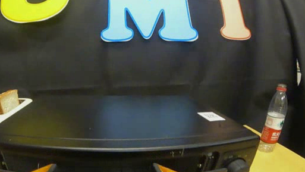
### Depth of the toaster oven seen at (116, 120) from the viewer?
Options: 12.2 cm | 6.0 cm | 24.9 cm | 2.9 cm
24.9 cm

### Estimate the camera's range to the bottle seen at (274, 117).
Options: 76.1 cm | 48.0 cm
48.0 cm

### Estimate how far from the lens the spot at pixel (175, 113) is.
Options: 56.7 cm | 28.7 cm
28.7 cm

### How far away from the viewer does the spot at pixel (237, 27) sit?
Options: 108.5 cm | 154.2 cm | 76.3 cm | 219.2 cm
76.3 cm

